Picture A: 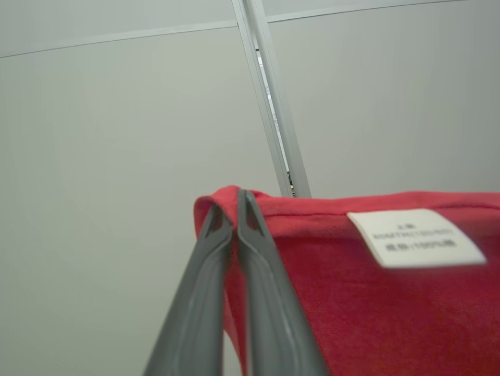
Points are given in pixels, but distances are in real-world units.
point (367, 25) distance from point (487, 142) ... 48 cm
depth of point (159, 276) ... 55 cm
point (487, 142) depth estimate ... 72 cm
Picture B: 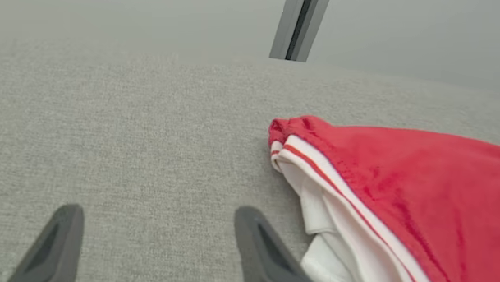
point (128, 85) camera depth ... 30 cm
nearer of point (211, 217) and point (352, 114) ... Point (211, 217)
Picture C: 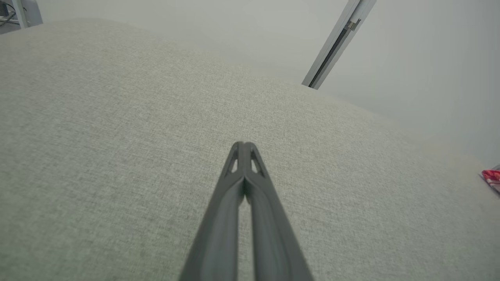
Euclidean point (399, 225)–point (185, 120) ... 24 cm
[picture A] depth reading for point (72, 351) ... 51 cm
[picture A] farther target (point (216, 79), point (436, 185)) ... Point (436, 185)
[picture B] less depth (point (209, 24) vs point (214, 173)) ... Point (214, 173)
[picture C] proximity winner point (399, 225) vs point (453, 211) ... Point (399, 225)
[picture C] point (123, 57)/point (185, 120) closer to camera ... Point (185, 120)
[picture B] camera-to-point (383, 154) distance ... 23 cm
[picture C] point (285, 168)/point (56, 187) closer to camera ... Point (56, 187)
